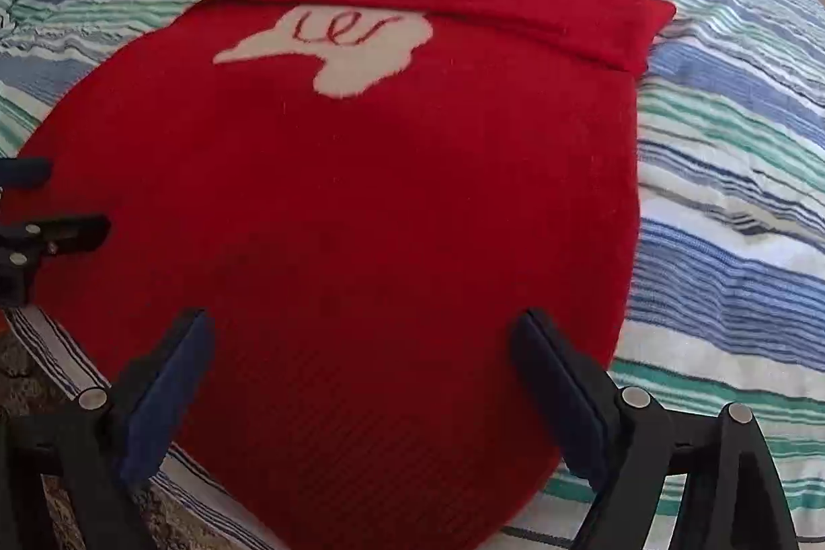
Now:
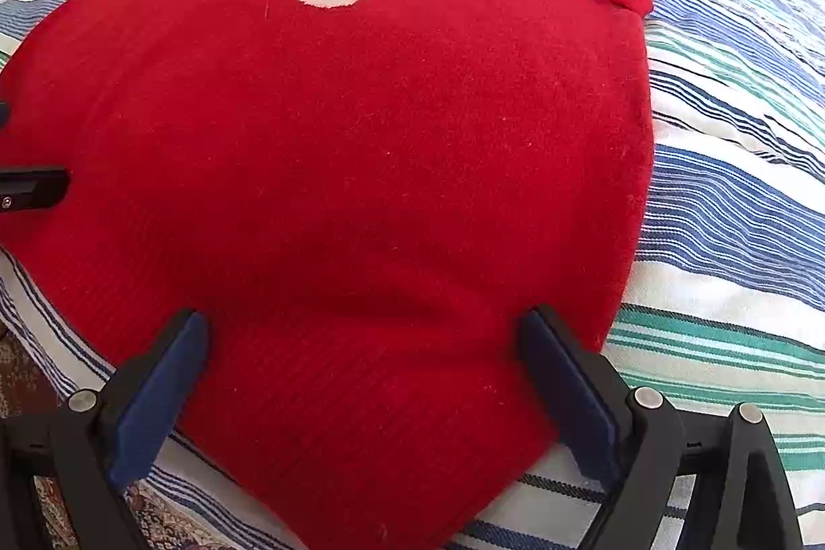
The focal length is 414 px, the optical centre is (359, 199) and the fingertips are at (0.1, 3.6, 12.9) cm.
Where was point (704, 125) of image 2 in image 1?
[689, 191]
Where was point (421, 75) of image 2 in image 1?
[426, 171]
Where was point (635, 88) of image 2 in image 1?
[623, 164]
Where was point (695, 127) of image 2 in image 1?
[680, 194]
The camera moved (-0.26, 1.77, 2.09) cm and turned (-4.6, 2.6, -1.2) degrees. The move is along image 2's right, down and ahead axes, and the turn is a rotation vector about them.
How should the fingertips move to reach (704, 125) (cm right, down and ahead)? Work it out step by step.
Match in image 1: (689, 191)
Lens distortion: too large to triangulate
Estimated depth ~ 12.6 cm
Right of the camera ~ 14.4 cm
Down from the camera ~ -3.1 cm
Offset = (right, down, depth) - fingertips = (14.4, -3.1, 12.6) - (0.1, 3.6, 12.9) = (14.3, -6.7, -0.3) cm
Would the fingertips close on that exact spot? no
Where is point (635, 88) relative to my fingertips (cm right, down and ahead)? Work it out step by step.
Match in image 1: (623, 164)
Lens distortion: too large to triangulate
Estimated depth ~ 12.2 cm
Right of the camera ~ 10.0 cm
Down from the camera ~ -4.0 cm
Offset = (right, down, depth) - fingertips = (10.0, -4.0, 12.2) - (0.1, 3.6, 12.9) = (9.9, -7.6, -0.7) cm
Would the fingertips close on that exact spot? no
